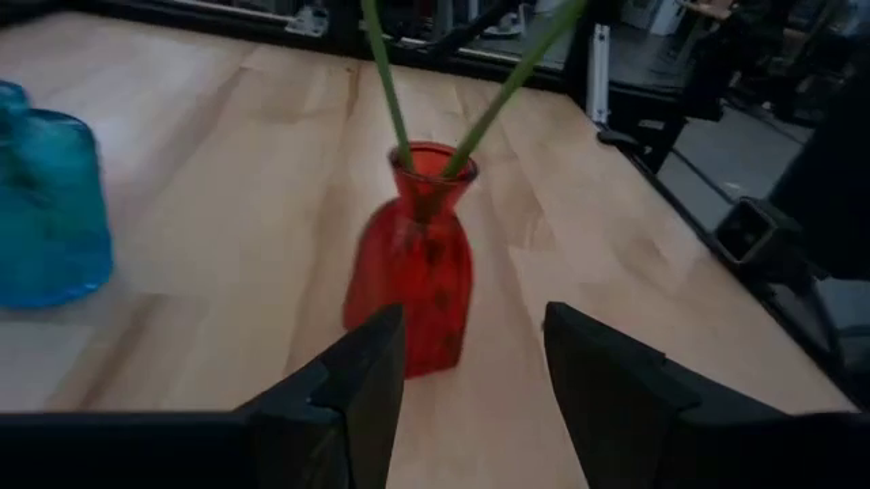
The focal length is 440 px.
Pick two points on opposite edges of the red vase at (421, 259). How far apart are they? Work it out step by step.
Real size ≈ 5.2 cm
Edges: (357, 249), (471, 268)
Size in pixels = √((471 − 357)² + (268 − 249)²) = 116 px
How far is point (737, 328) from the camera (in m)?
0.297
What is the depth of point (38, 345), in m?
0.199
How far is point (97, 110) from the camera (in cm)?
38.2
